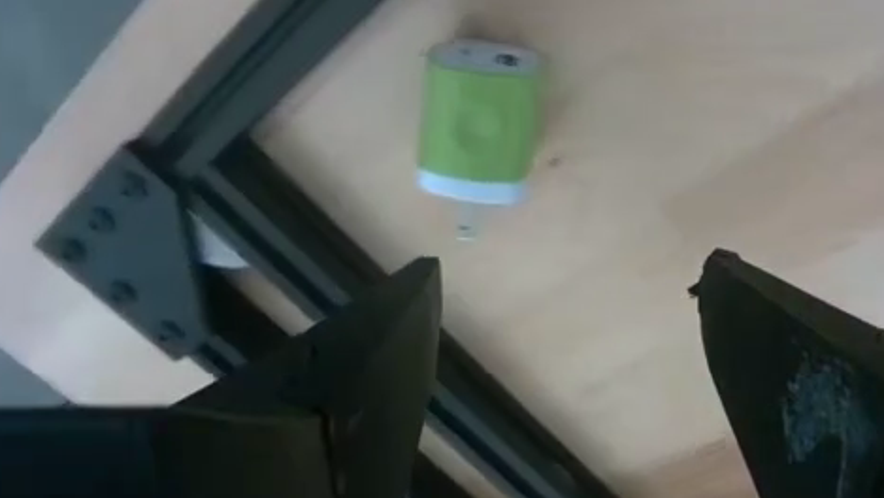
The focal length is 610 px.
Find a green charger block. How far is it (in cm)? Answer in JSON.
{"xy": [483, 74], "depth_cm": 15.3}
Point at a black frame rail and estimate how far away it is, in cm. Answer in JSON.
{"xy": [189, 170], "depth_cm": 20.0}
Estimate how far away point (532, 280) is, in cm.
21.4
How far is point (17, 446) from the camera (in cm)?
3.4
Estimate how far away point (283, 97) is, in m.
0.199
